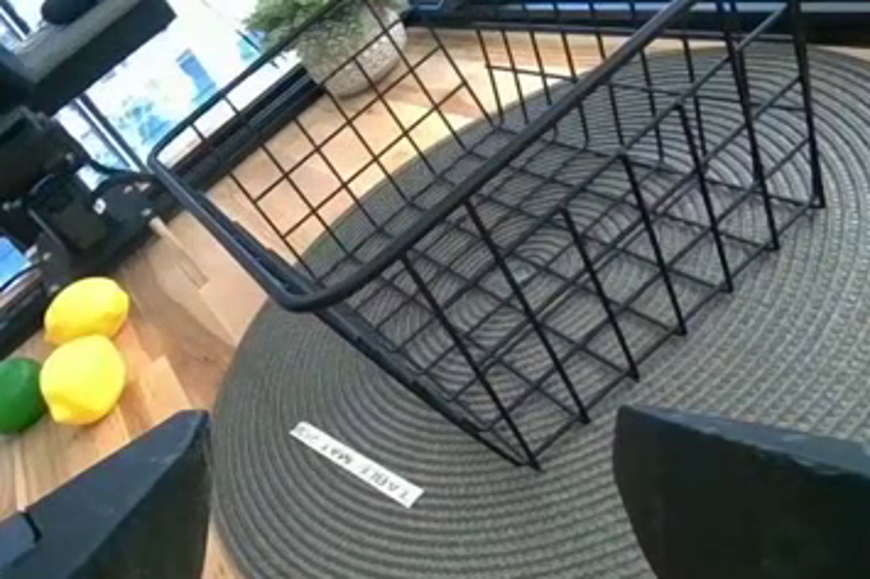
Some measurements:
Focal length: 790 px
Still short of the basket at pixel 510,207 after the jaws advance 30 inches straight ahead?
nope
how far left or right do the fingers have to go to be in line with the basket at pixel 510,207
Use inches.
right 3.3 inches
